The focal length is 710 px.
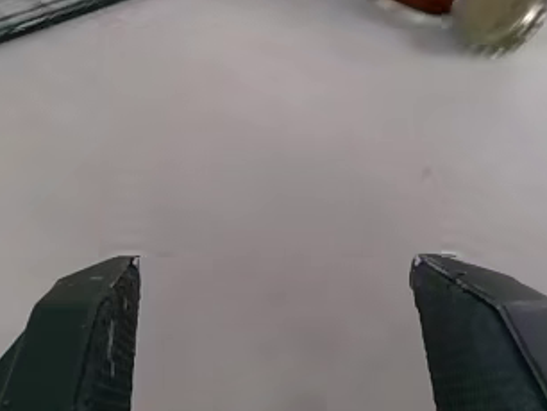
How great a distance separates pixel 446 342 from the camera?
9.0 cm

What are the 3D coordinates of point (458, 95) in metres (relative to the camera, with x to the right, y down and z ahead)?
(0.048, -0.028, 0.188)

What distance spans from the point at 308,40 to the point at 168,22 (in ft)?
0.13

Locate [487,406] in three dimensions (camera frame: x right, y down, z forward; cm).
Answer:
(2.3, 2.2, 7.7)

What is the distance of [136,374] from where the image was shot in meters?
0.10

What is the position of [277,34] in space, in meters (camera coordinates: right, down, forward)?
(0.001, -0.048, 0.200)

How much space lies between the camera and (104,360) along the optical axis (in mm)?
74

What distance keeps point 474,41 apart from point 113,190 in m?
0.12

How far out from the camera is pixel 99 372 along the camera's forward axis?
7.1 cm

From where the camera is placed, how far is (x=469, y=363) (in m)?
0.08

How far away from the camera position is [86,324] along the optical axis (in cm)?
7.3

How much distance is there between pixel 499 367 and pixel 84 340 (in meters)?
0.04

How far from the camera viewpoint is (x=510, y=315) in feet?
0.25

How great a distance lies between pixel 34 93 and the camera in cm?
17.1

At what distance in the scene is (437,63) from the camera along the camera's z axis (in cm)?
19.8

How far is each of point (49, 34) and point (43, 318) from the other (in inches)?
5.31
